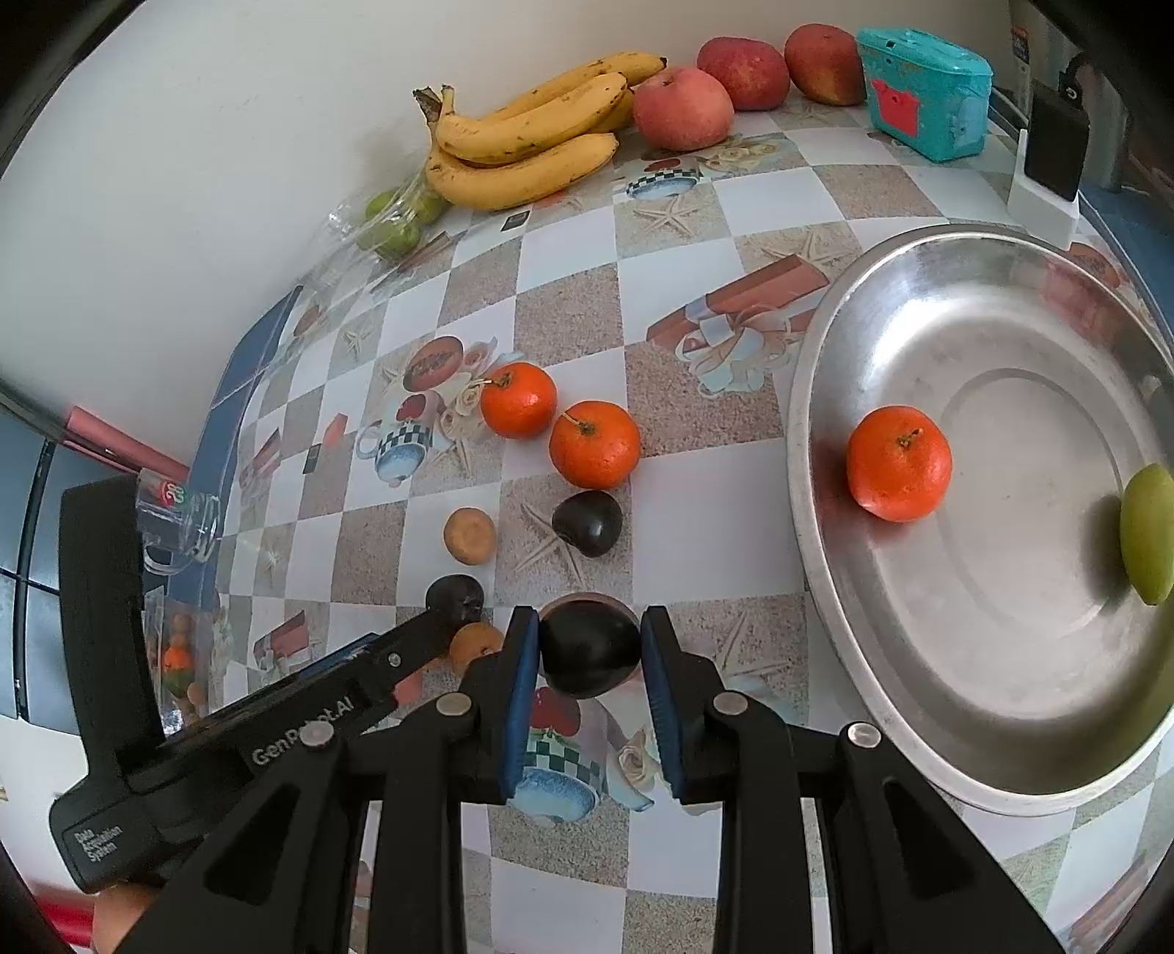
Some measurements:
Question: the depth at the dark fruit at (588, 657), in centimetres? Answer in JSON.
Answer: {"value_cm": 10.8}

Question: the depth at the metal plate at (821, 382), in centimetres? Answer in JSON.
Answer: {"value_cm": 13.6}

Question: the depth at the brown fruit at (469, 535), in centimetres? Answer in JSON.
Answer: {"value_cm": 19.2}

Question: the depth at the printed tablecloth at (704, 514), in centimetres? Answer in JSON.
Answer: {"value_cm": 17.1}

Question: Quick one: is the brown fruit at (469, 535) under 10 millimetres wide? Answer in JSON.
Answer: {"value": false}

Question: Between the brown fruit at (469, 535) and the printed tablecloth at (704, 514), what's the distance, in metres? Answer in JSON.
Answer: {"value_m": 0.099}

